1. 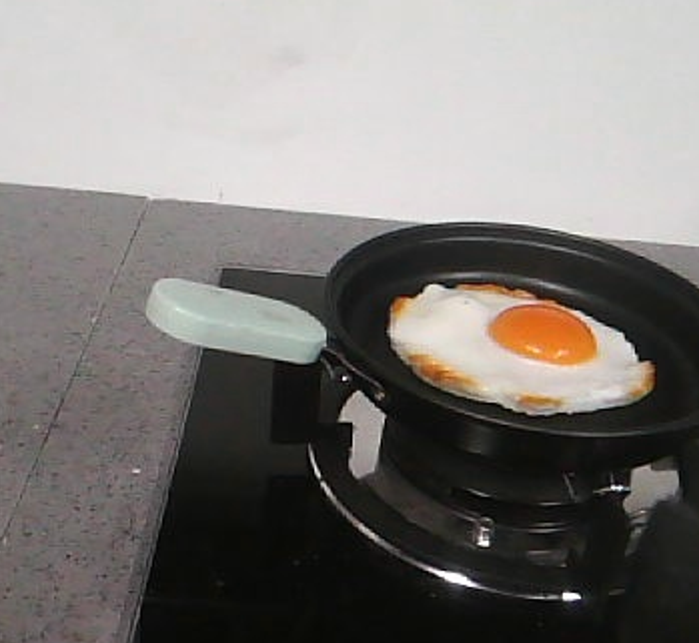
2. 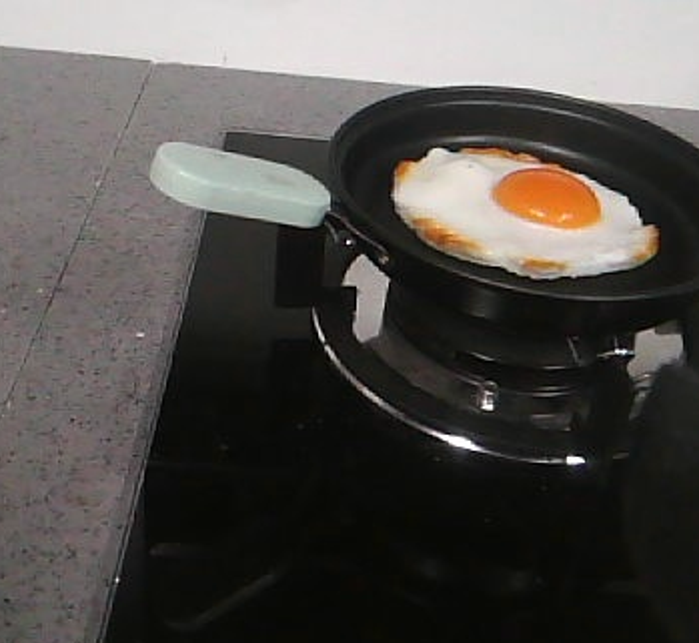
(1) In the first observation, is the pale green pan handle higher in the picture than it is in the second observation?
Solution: No.
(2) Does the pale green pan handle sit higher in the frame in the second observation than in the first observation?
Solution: Yes.
